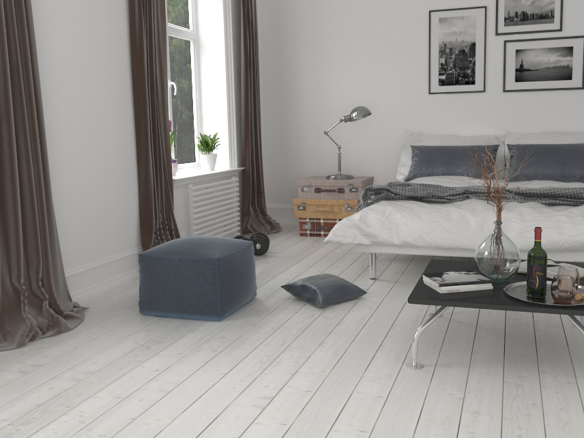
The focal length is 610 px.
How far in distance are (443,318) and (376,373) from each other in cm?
85

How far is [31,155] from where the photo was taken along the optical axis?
3.25 m

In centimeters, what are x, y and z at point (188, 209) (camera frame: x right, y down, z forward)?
(-88, -8, 518)

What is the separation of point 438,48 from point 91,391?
4.72 metres

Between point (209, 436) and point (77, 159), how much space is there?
2.32 meters

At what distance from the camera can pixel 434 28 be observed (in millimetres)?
5894

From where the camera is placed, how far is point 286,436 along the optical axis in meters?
2.11

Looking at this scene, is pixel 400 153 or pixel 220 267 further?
pixel 400 153

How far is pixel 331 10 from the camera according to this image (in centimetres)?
623

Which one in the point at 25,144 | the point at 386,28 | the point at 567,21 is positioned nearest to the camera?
the point at 25,144

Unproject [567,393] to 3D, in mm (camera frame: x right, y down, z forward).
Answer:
(1086, 688, 2364)

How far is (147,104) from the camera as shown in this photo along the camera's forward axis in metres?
4.39

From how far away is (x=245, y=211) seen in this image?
605 cm

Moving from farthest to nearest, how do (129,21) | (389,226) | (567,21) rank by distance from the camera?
(567,21) → (129,21) → (389,226)

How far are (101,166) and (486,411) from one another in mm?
2917

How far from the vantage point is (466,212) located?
153 inches

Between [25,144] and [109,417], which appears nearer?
[109,417]

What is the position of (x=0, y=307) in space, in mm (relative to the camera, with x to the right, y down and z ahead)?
(-1501, 455, 3179)

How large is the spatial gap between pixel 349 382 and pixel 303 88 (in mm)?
4434

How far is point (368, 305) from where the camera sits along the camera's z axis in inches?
142

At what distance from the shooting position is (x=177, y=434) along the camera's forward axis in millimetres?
2153

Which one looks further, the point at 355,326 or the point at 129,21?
the point at 129,21

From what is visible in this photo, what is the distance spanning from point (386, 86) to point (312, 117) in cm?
85
